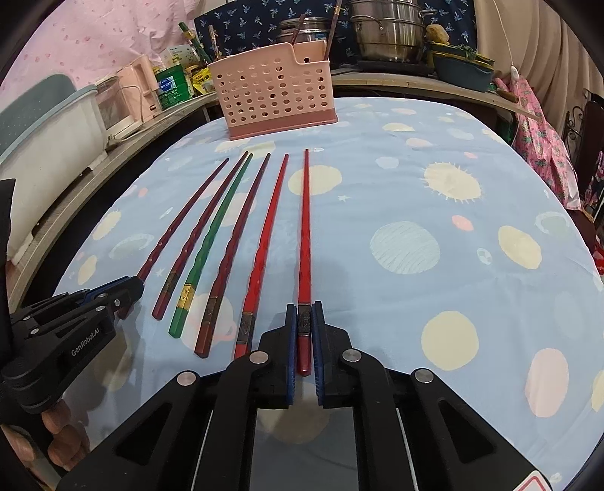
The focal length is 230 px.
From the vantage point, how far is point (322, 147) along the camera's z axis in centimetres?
26.6

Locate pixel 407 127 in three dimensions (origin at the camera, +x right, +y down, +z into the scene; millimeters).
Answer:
(153, -187, 286)

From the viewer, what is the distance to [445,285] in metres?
0.125

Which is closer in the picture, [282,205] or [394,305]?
[394,305]

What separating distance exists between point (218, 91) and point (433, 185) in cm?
34.3

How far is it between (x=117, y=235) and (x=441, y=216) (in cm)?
36.1

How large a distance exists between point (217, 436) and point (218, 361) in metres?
0.083

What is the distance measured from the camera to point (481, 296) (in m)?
0.113

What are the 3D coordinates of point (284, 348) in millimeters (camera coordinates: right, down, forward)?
(-8, 37, 86)

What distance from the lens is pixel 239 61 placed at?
0.820 feet

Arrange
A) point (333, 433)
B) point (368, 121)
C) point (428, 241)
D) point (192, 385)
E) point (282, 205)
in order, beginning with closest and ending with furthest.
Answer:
point (192, 385) < point (333, 433) < point (428, 241) < point (282, 205) < point (368, 121)

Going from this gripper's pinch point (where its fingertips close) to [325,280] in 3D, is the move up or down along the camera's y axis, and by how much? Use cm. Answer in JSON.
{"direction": "up", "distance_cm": 2.0}

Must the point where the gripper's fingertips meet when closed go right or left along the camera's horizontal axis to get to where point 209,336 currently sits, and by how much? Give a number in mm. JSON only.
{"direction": "left", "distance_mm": 58}

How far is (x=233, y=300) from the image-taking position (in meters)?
0.146

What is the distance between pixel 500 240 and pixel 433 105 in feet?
1.398

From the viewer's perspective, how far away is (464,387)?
0.276ft

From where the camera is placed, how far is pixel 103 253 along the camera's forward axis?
0.711 ft

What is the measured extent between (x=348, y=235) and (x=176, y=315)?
5.25 inches

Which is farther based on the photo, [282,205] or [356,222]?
[282,205]

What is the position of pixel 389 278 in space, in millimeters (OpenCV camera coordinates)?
(52, 15, 137)

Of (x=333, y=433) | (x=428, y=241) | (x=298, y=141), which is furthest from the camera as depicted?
(x=298, y=141)

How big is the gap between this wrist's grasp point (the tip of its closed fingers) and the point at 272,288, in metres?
0.031

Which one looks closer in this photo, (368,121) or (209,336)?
(209,336)

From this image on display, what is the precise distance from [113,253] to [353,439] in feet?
0.965

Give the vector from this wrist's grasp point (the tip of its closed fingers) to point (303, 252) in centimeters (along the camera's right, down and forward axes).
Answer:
(-0.1, -3.7, 3.1)

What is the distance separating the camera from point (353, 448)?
7.9 centimetres

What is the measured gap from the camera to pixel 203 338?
127 millimetres
